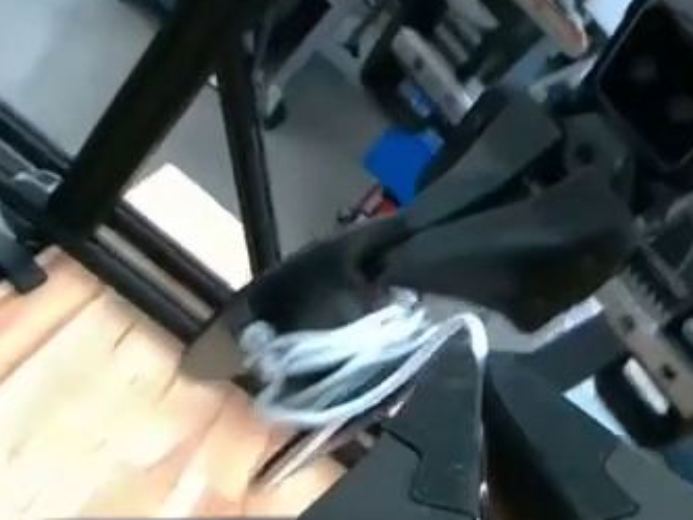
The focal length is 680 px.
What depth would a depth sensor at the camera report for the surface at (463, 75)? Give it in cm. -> 23.8 centimeters
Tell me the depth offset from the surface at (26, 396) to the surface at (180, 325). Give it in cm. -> 10.5 centimeters
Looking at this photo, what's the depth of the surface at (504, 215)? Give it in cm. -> 19.1 centimeters
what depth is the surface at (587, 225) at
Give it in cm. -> 19.1 centimeters
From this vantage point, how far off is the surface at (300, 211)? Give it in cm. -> 219.0 centimeters
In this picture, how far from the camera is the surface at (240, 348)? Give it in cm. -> 16.6 centimeters
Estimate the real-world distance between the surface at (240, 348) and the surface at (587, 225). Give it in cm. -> 10.4 centimeters
